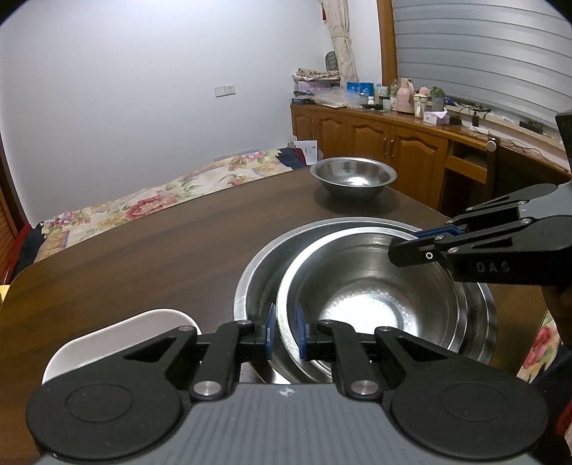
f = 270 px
| distance camera to the spot at pixel (456,324) (cm) | 14.6 |
| farther one between the spot at pixel (167,180) and the wider bowl @ (257,272) | spot at pixel (167,180) |
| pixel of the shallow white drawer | No shallow white drawer in view |
